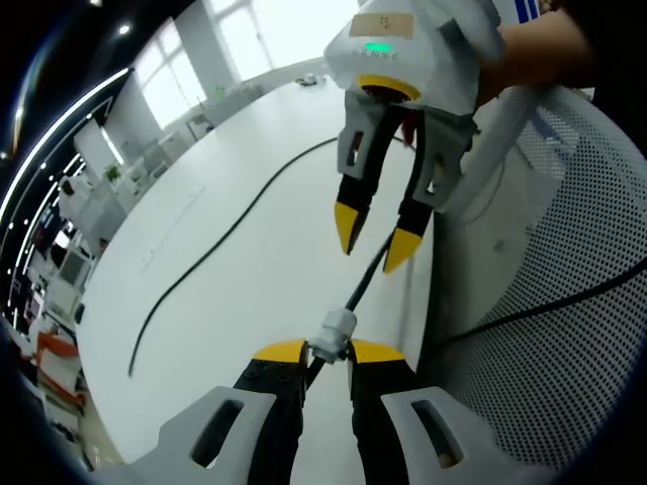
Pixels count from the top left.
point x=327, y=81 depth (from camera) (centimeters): 116.8
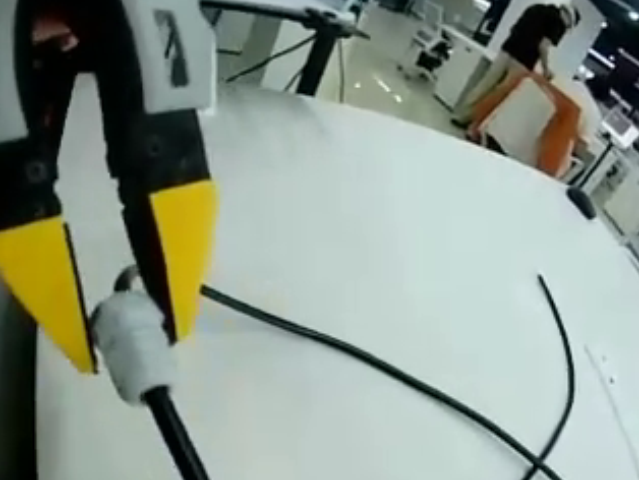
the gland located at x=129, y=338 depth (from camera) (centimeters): 10.8
